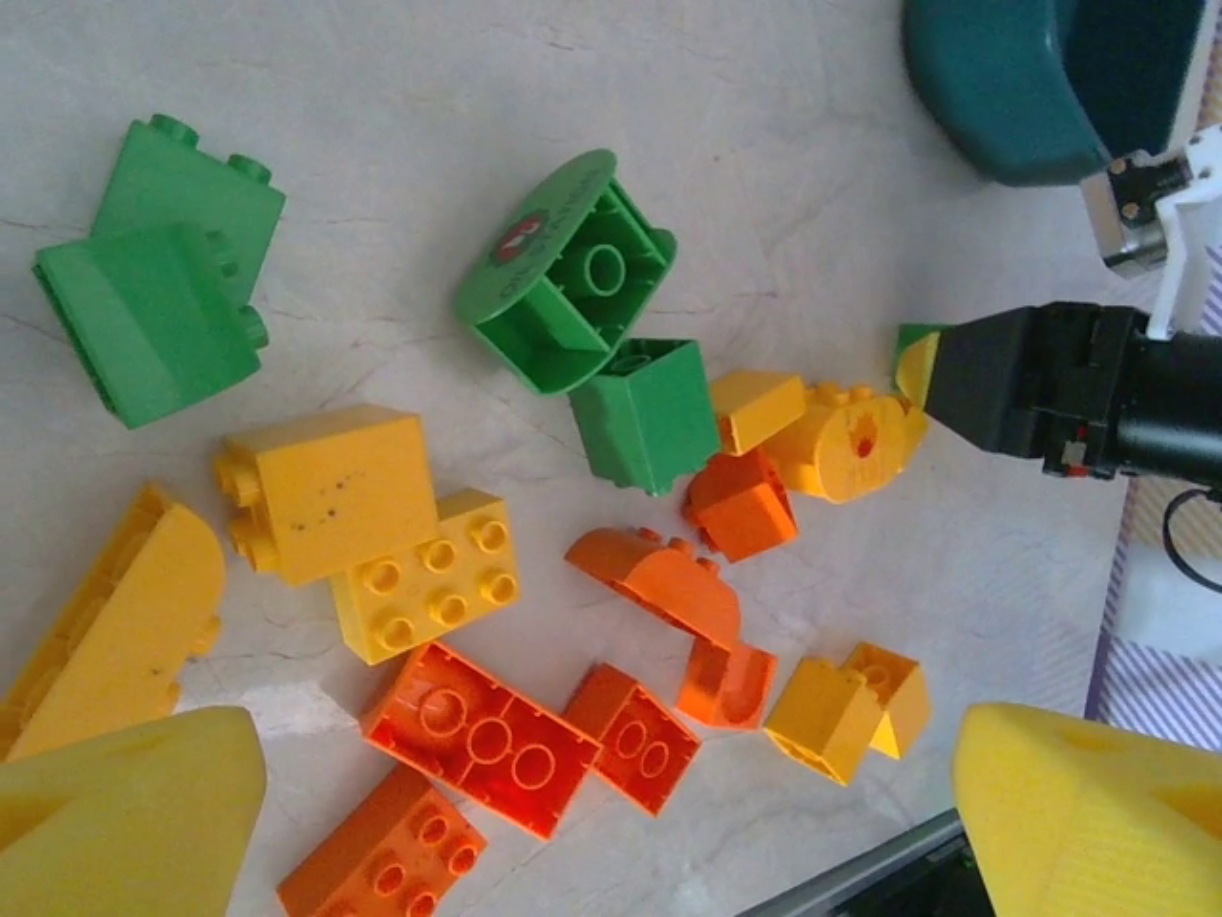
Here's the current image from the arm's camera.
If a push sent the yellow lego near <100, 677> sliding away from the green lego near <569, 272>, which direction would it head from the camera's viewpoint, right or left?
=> Left.
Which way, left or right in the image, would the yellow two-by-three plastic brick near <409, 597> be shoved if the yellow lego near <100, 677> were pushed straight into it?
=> Right.
